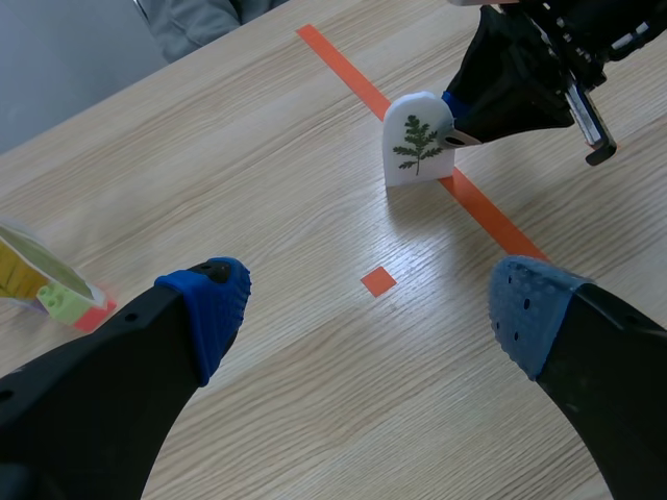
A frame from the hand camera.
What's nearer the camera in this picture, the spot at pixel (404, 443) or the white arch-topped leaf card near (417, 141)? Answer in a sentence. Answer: Checking the spot at pixel (404, 443) against the white arch-topped leaf card near (417, 141), the one with less depth is the spot at pixel (404, 443).
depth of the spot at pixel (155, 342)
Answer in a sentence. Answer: The depth of the spot at pixel (155, 342) is 84 mm.
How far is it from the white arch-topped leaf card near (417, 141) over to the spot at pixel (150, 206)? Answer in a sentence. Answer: The vector from the white arch-topped leaf card near (417, 141) to the spot at pixel (150, 206) has a length of 261 mm.
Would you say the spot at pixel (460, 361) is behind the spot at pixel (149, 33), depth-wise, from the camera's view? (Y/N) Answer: N
